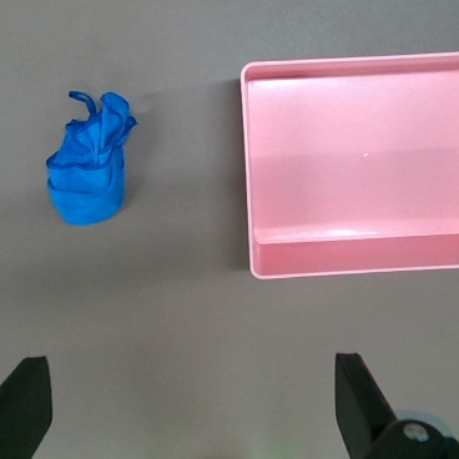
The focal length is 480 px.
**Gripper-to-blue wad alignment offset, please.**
147 mm to the left / 36 mm up

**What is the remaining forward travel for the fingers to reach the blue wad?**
around 413 mm

